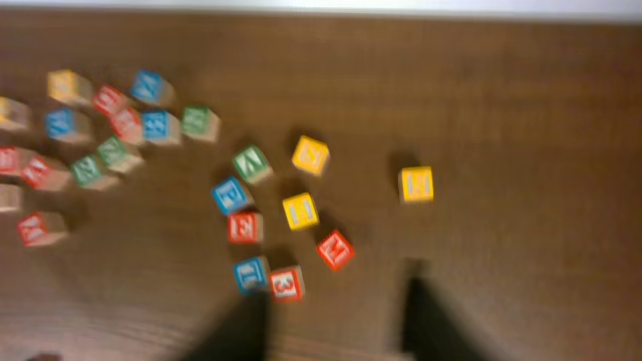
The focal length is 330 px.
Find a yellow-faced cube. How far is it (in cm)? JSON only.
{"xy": [415, 176], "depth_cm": 33.5}
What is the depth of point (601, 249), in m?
0.34
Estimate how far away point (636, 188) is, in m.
0.34
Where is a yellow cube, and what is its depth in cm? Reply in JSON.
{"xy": [302, 216], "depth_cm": 34.3}
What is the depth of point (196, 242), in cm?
38.3
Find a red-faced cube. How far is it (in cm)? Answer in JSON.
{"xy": [335, 251], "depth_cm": 33.5}
